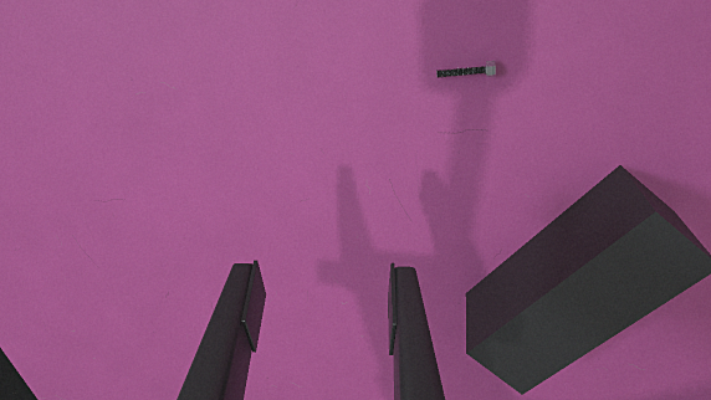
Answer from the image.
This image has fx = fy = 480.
I'm trying to figure out if the spot at pixel (106, 14) or the block near (582, 282) is closer to the camera. Which?
A) the spot at pixel (106, 14)
B) the block near (582, 282)

B

Could you estimate how far the bolt near (475, 71) is from the camera?
A) 20.7 cm
B) 12.2 cm

A

which one is more distant the spot at pixel (684, 314) or the spot at pixel (54, 345)
A) the spot at pixel (54, 345)
B) the spot at pixel (684, 314)

A

How far into the scene is the spot at pixel (243, 4), counting from the camera?
A) 38.9 cm
B) 21.9 cm

B

the depth at the spot at pixel (132, 353)?
A) 4.1 cm
B) 16.9 cm
C) 34.2 cm
D) 8.4 cm

C

Measure the straight-line distance from the bolt near (475, 71) to the block near (582, 282).
A) 17.8 cm
B) 5.5 cm
C) 3.0 cm
D) 9.9 cm

D

distance from camera to the spot at pixel (697, 303)?
A) 13.9 cm
B) 41.3 cm
C) 8.1 cm
D) 24.0 cm

D

